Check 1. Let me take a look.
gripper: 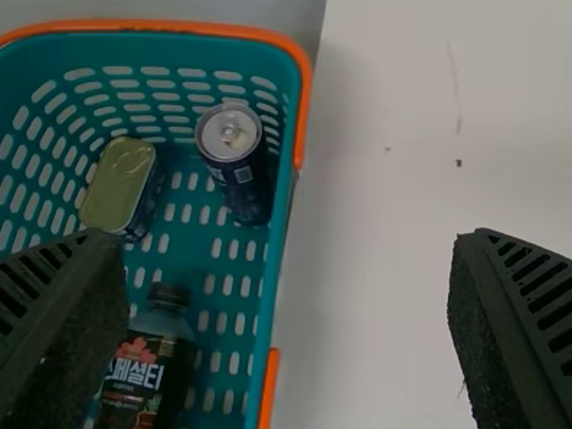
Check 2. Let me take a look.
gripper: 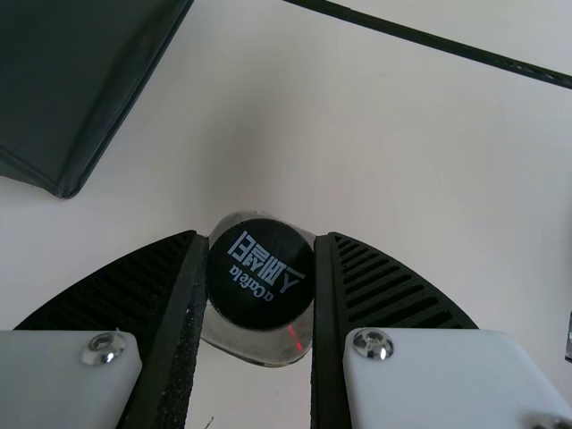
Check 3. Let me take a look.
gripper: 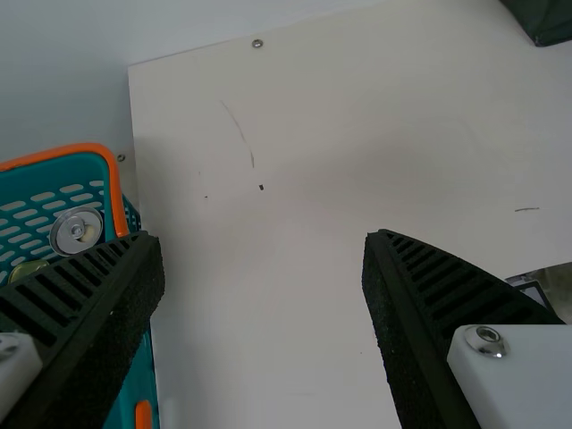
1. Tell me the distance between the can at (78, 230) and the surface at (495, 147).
Roughly 431 millimeters in a straight line.
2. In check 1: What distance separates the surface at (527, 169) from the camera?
Depth: 433 millimeters.
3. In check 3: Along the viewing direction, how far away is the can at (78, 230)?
Maybe 343 millimeters.
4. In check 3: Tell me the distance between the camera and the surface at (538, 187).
I'd estimate 335 millimeters.
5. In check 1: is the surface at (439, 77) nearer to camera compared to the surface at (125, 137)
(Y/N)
Y
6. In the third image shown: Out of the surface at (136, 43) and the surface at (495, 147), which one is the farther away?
The surface at (136, 43) is deeper.
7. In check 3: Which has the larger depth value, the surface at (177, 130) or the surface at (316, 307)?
The surface at (177, 130) sits farther back.
